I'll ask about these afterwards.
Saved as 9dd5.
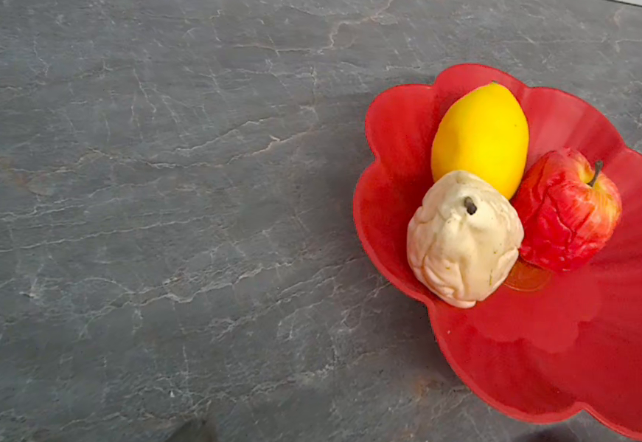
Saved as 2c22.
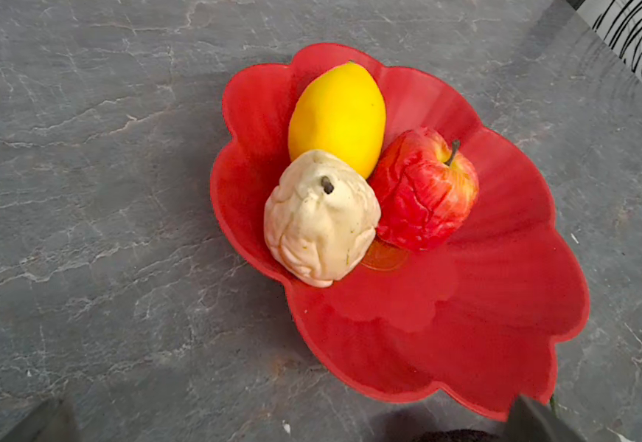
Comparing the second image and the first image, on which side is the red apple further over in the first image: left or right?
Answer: right
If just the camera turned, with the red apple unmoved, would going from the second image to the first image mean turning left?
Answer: yes
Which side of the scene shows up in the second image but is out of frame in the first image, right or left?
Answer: right
